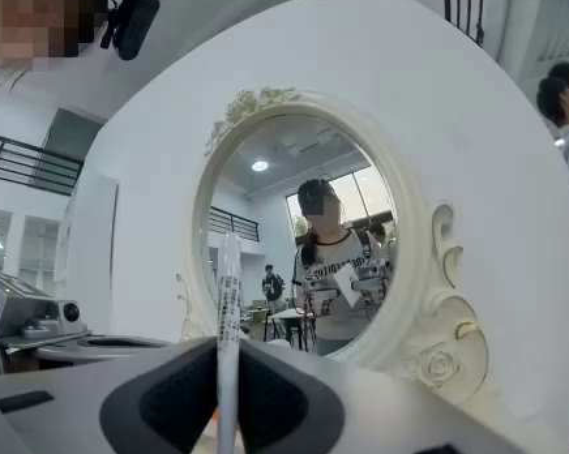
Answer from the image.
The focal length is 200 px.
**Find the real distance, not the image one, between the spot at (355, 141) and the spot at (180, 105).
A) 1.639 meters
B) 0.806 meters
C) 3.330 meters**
B) 0.806 meters

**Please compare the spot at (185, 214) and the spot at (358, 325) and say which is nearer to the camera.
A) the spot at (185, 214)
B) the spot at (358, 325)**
B) the spot at (358, 325)

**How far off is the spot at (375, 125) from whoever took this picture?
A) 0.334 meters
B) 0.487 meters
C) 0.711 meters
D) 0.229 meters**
A) 0.334 meters

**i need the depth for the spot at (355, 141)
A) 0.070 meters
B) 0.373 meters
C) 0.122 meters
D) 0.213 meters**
B) 0.373 meters

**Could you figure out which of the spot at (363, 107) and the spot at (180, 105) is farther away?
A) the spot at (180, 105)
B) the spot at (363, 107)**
A) the spot at (180, 105)

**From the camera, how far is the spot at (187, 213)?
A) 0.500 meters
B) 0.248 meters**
A) 0.500 meters

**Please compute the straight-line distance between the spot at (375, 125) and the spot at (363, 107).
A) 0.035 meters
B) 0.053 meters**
B) 0.053 meters

